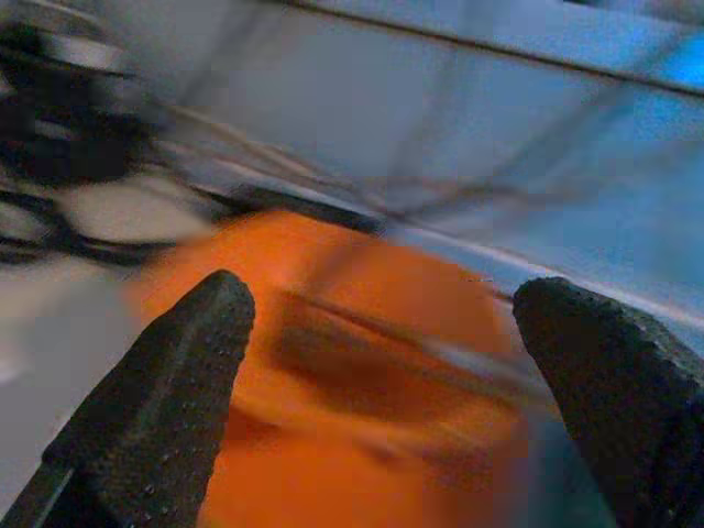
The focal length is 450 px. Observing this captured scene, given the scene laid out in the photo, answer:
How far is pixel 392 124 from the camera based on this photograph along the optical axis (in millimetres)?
391

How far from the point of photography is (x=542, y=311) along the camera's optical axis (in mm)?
93

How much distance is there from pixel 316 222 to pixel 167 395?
25.7 cm

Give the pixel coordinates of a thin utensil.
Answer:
[440, 354]

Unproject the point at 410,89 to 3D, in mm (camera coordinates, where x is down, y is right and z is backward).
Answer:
(-147, 46, -372)

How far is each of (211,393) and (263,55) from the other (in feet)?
1.344

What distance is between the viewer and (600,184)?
1.141 feet

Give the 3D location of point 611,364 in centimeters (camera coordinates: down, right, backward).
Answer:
(1.6, 4.1, -7.2)

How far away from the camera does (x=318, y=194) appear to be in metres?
0.425

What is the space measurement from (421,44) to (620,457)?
13.90 inches

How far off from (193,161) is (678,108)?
44.0cm

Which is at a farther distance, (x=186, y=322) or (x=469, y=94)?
(x=469, y=94)

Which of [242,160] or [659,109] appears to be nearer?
[659,109]

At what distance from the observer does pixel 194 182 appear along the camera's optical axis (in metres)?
0.465

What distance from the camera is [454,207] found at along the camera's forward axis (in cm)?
40.8

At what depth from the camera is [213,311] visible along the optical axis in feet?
0.269

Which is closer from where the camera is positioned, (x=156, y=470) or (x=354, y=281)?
(x=156, y=470)

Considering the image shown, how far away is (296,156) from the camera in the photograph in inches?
17.55
